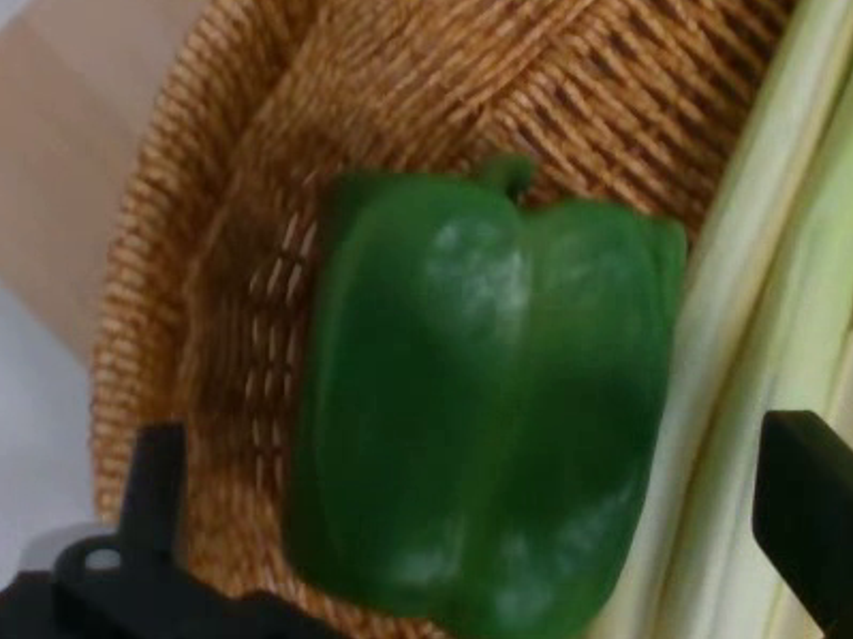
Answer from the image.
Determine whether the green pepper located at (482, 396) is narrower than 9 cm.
Yes
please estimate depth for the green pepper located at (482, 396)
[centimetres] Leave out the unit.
20.9
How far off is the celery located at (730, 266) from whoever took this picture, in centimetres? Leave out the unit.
24.7
